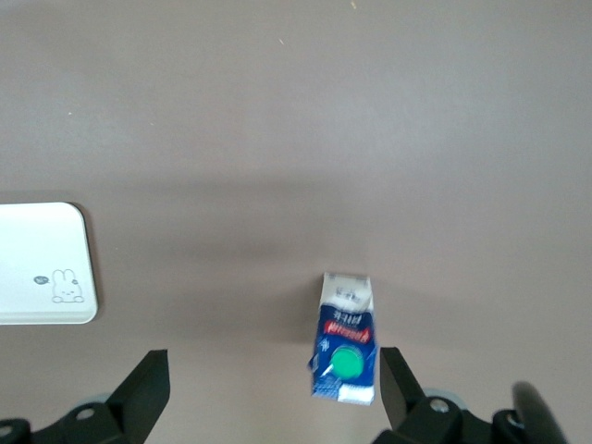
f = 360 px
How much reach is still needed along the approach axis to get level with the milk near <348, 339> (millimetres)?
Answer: 243
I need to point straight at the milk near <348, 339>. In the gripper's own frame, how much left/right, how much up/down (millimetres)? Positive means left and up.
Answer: [-72, -104]
